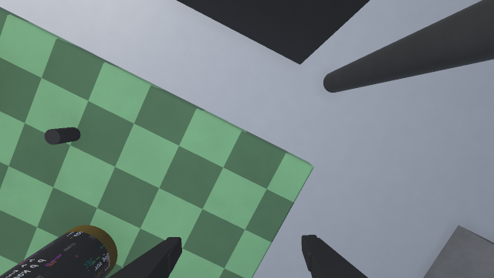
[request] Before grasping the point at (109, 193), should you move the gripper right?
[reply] Nope
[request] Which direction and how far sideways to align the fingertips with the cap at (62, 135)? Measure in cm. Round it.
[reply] Approximately 19 centimetres to the left.
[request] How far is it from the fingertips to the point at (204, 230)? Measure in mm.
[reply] 173 millimetres from the fingertips.
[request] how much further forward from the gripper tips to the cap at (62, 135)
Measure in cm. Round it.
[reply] Still 12 centimetres.
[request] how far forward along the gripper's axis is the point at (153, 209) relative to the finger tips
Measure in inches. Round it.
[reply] 6 inches.
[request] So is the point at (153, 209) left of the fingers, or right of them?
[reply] It's left for the point at (153, 209).
